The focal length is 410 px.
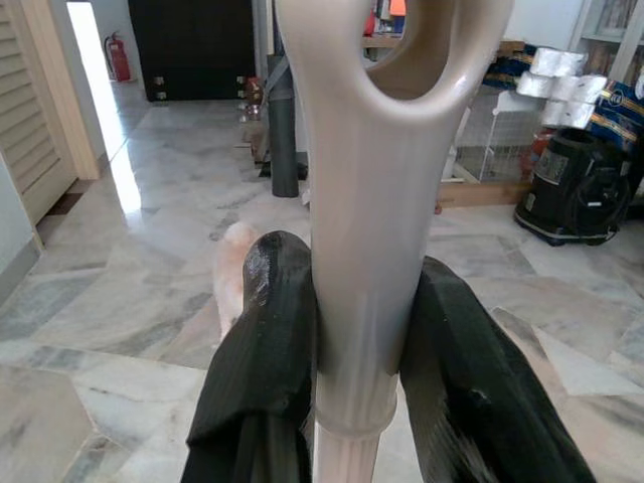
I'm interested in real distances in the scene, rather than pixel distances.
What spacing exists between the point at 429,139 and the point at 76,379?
121.2 centimetres

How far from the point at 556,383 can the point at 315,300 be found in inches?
47.67

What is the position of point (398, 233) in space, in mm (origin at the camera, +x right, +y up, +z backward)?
(12, 1, -67)

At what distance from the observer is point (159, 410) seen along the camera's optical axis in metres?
0.956

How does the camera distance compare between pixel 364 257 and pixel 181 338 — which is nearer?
pixel 364 257

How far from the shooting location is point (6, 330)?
1150 millimetres

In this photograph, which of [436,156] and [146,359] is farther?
[146,359]

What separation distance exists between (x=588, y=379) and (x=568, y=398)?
104 millimetres

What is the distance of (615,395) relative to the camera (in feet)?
3.403

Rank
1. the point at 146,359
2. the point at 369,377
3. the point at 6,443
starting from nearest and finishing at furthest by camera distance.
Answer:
the point at 369,377 → the point at 6,443 → the point at 146,359

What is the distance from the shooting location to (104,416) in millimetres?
935

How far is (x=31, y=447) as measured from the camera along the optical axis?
87.2cm

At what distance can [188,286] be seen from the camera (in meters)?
1.350

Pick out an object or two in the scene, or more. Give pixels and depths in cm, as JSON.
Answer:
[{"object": "broom", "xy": [360, 252], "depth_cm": 6.7}]

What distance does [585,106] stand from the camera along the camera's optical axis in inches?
63.08

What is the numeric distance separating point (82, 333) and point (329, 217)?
1319 mm

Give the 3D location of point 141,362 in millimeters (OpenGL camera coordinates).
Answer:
(-492, -329, -1071)

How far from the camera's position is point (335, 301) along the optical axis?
7.5 cm
